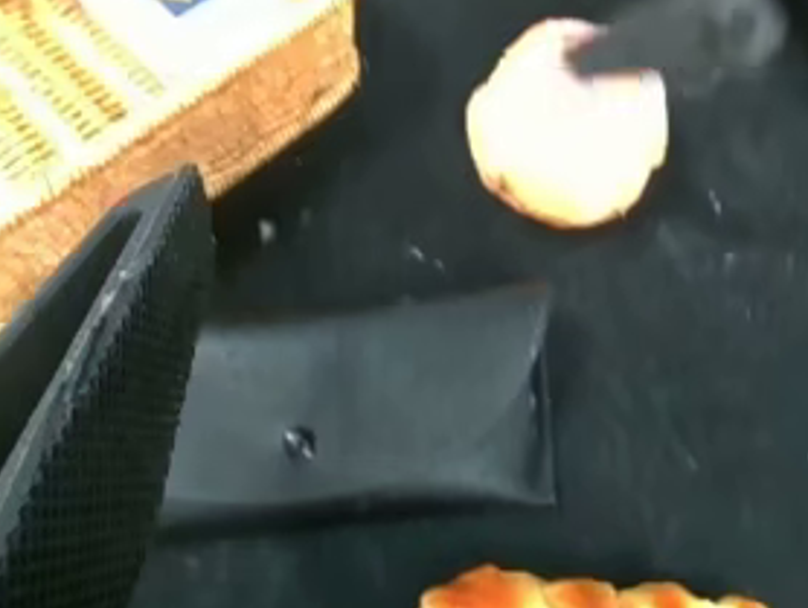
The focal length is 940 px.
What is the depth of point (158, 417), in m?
0.104
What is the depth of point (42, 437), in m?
0.079
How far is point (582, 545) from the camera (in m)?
0.309
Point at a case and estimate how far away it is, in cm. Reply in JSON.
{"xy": [350, 402], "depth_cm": 28.9}
